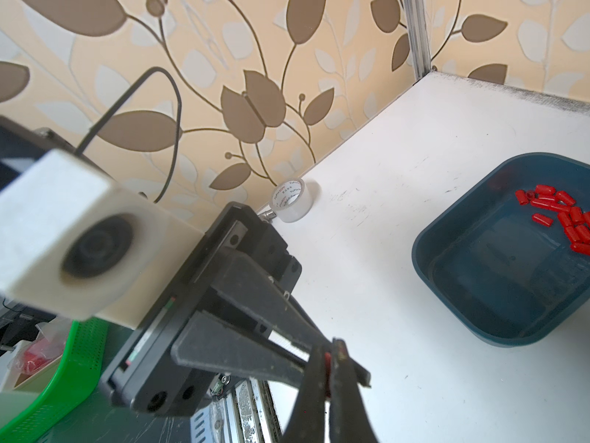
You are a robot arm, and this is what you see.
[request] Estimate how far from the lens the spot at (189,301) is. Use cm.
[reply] roughly 13.4 cm
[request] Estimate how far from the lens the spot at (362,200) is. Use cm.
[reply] roughly 51.4 cm
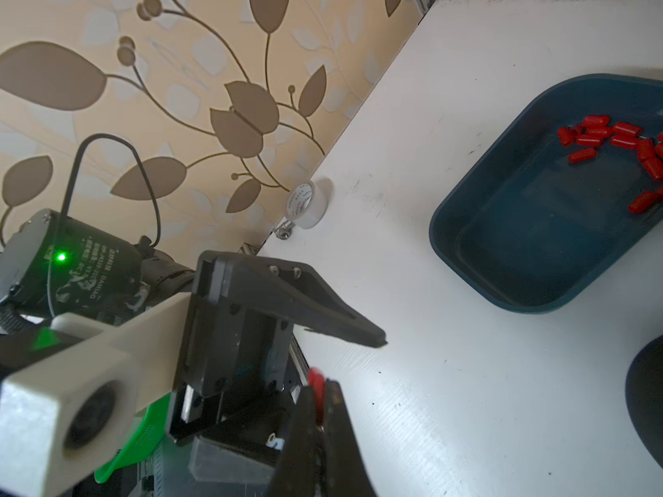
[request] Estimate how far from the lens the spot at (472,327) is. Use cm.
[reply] roughly 36.6 cm
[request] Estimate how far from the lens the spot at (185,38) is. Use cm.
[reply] roughly 50.3 cm
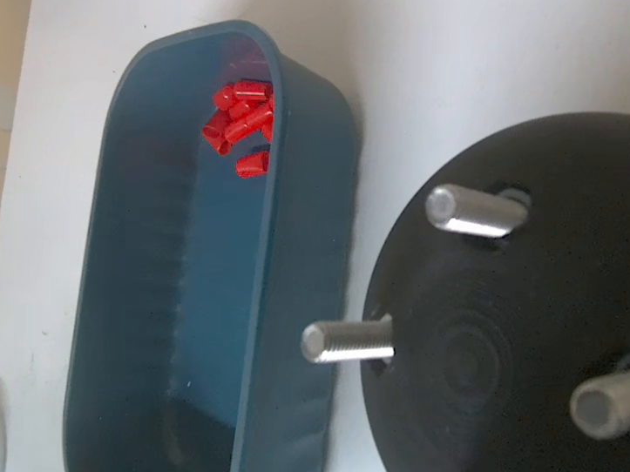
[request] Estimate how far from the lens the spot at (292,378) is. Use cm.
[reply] roughly 26.7 cm
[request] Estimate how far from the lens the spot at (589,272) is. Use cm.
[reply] roughly 10.9 cm
